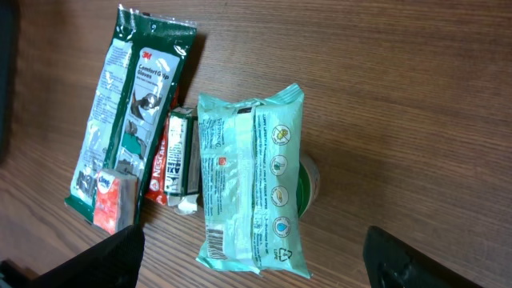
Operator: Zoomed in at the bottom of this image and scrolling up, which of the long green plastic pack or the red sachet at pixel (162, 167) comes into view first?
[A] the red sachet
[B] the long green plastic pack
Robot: A
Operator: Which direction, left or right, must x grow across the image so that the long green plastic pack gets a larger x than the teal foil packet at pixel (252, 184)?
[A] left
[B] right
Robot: A
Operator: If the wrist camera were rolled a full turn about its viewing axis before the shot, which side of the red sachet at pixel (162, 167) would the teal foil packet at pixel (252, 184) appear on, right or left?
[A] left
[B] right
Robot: B
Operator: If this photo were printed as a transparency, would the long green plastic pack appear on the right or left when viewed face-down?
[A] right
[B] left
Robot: A
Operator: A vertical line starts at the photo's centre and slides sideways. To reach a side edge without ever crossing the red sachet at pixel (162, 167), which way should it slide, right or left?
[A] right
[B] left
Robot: A
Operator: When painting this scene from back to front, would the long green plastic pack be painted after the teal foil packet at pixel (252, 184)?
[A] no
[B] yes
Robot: A
